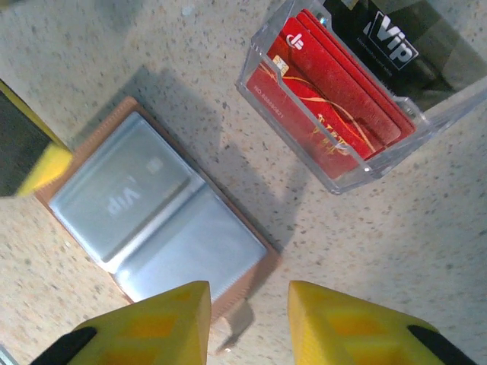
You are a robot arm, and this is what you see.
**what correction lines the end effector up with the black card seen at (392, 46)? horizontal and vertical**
right: 7.5 cm; up: 6.9 cm

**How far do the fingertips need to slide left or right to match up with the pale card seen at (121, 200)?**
left: 8.7 cm

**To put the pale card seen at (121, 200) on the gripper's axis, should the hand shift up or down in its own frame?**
down

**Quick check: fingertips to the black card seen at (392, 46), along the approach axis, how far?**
approximately 10.2 cm

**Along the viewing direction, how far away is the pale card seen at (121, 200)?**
approximately 20.6 cm

